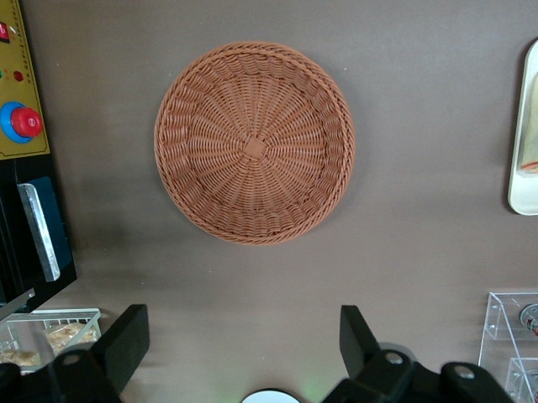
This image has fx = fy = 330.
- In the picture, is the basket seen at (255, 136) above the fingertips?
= yes
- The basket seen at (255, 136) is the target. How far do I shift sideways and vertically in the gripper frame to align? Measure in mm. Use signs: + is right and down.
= [-11, -101]
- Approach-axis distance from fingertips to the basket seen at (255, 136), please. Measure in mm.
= 365
